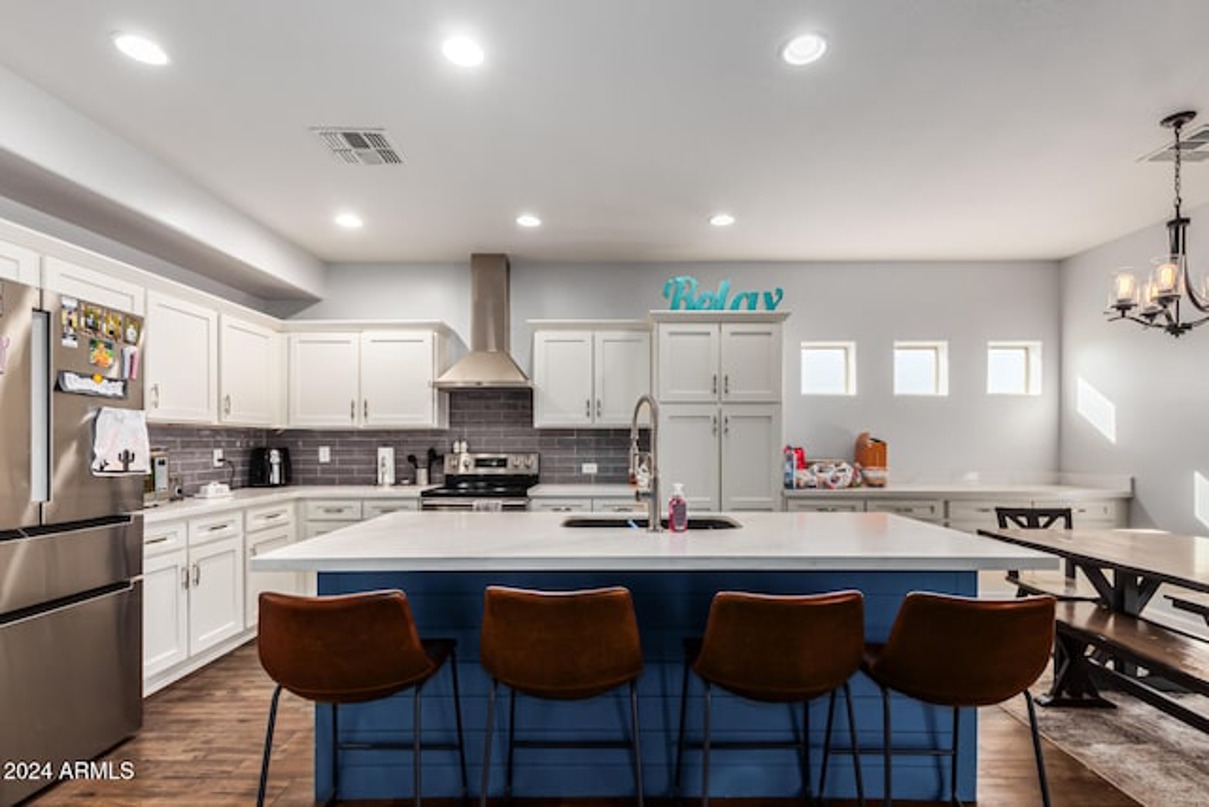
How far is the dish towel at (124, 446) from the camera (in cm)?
266.3
